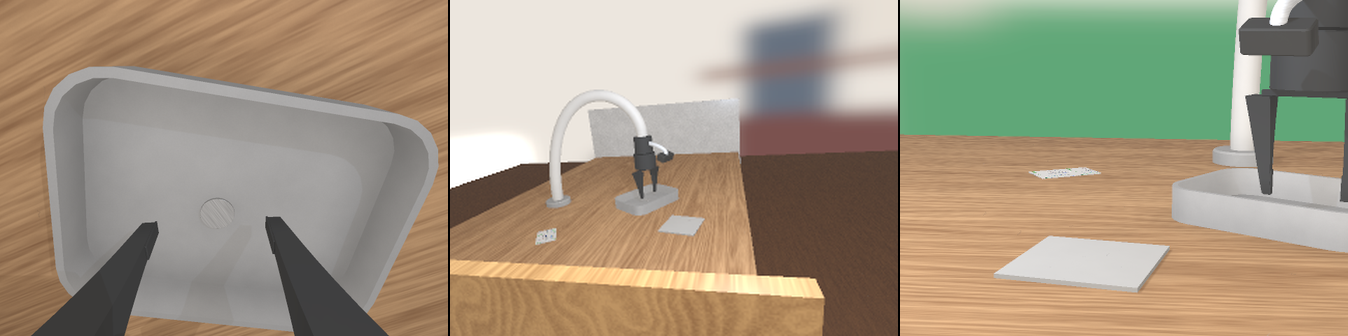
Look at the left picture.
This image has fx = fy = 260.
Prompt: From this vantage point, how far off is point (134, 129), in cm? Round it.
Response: Around 16 cm.

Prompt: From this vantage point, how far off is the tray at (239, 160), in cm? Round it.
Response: Around 17 cm.

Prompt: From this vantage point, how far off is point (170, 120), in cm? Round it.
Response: Around 16 cm.

